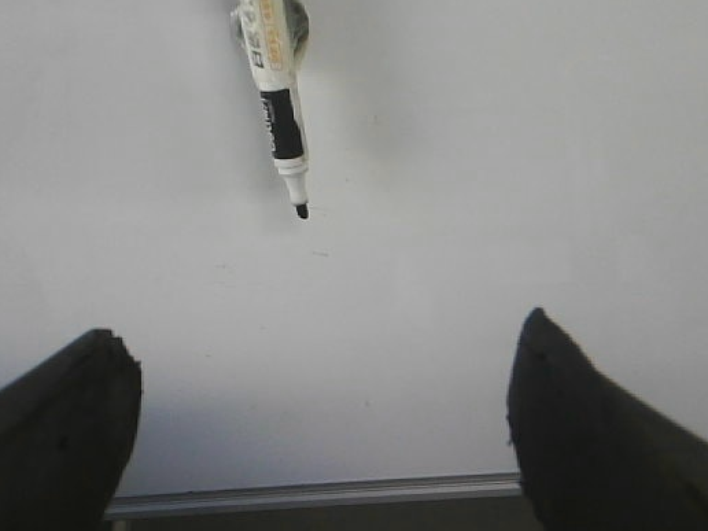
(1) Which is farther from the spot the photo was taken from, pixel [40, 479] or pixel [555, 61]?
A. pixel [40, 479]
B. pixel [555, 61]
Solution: B
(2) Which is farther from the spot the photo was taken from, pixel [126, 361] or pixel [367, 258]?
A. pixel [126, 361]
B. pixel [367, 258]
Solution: B
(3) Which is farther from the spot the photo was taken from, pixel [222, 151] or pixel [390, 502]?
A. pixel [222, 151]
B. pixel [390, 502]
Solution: B
